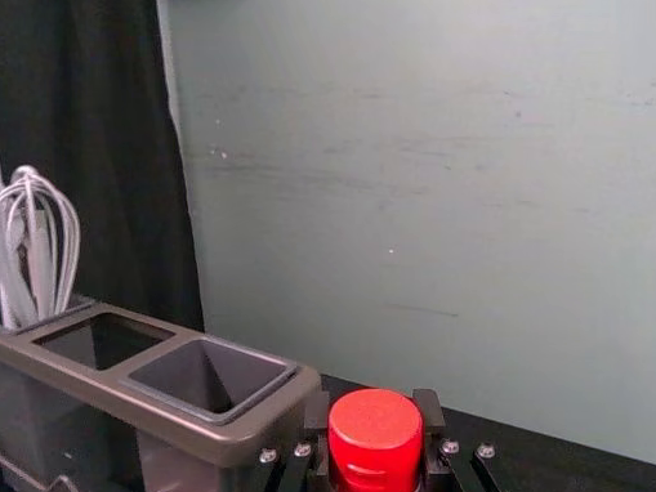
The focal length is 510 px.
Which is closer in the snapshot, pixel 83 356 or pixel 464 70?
pixel 83 356

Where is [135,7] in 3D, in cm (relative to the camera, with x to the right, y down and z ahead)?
(-31.7, -39.5, 81.9)

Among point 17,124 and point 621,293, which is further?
point 17,124

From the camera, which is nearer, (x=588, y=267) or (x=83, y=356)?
(x=83, y=356)

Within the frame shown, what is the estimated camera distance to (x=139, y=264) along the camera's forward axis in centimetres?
93.1

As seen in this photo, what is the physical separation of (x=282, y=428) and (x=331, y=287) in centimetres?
64.4

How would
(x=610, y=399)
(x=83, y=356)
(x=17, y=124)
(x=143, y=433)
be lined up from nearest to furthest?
(x=143, y=433) → (x=83, y=356) → (x=610, y=399) → (x=17, y=124)

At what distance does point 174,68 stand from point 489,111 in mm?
553

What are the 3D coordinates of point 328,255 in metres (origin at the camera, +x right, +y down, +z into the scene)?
(0.000, 0.015, 0.832)

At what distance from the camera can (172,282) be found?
941 millimetres

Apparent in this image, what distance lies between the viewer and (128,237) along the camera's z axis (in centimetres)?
91.7

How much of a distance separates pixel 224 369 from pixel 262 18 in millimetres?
666

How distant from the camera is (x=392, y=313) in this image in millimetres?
801

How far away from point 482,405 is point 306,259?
14.02 inches

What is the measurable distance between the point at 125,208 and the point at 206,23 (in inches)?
13.72

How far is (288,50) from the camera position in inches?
30.15

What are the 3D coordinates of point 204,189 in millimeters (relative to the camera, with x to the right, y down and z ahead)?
(-226, -103, 929)

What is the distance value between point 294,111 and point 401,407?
0.70 metres

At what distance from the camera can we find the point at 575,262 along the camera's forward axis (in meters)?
0.64

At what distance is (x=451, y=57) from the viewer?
0.65 meters

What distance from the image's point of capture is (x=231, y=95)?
0.84m

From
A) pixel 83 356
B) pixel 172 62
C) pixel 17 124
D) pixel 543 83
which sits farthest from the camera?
pixel 172 62

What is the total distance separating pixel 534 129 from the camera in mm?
625
